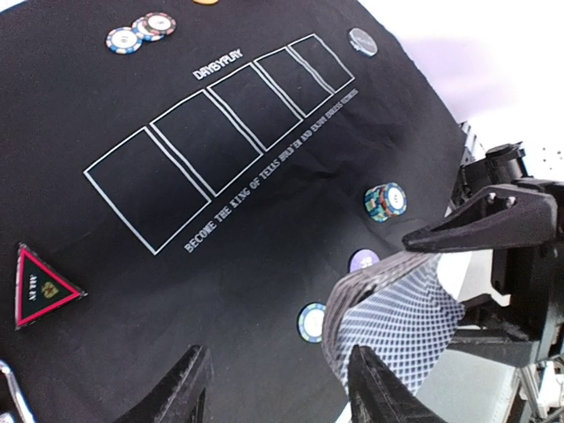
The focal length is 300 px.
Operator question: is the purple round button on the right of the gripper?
Yes
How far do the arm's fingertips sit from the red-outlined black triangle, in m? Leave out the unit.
0.208
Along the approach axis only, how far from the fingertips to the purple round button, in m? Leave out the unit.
0.212
